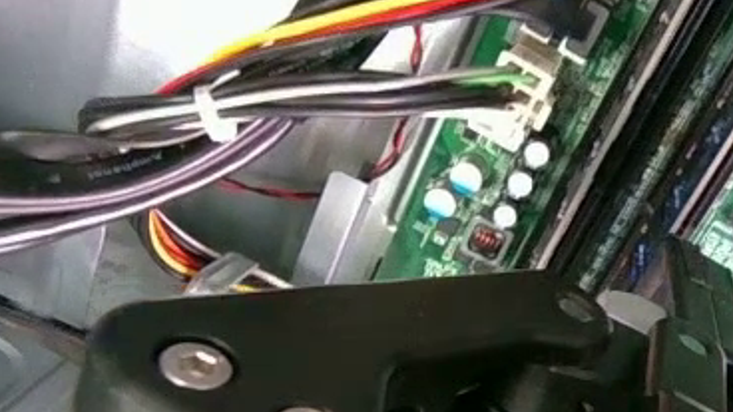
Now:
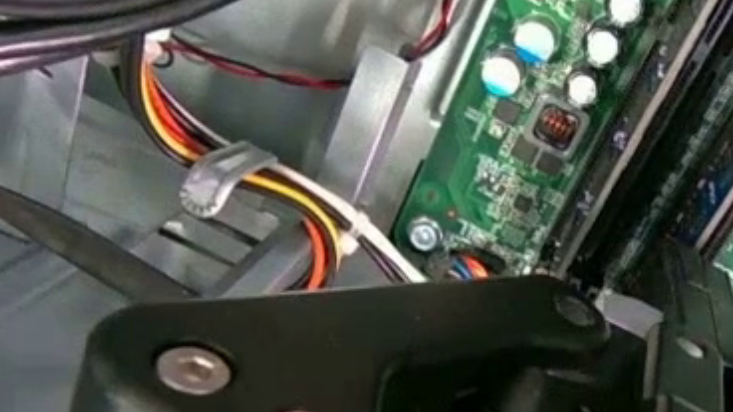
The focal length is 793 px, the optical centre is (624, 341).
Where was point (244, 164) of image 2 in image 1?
[231, 274]
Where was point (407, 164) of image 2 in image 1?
[369, 258]
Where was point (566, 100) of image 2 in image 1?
[493, 223]
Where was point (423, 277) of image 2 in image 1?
hidden
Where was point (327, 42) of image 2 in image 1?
[300, 160]
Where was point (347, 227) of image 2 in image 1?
hidden
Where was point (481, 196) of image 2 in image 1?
hidden
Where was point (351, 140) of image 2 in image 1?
[320, 243]
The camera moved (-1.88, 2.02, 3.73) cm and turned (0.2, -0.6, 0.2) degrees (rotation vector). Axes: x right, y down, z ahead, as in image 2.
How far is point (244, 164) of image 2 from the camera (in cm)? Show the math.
In image 1: (231, 274)
Lens distortion: small
With the camera's turn undone = (231, 274) rotated by (-0.2, 0.6, -0.2) degrees = (241, 278)
Shift in y = 278 - 164 = 114 px
Pixels from centre = 278 - 341 = -63 px
Depth = (focal length * move down - pixels from centre * move ahead) / shift = (793 * 2.02 - (-63) * 3.73) / 114 = (1601.86 - (-234.99)) / 114 = 1836.85 / 114 = 16.1 cm
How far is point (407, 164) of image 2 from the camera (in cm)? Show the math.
In image 1: (369, 258)
Lens distortion: small
With the camera's turn undone = (369, 258) rotated by (-0.2, 0.6, -0.2) degrees = (378, 262)
Shift in y = 262 - 164 = 98 px
Pixels from centre = 262 - 341 = -79 px
Depth = (focal length * move down - pixels from centre * move ahead) / shift = (793 * 2.02 - (-79) * 3.73) / 98 = (1601.86 - (-294.67)) / 98 = 1896.53 / 98 = 19.4 cm
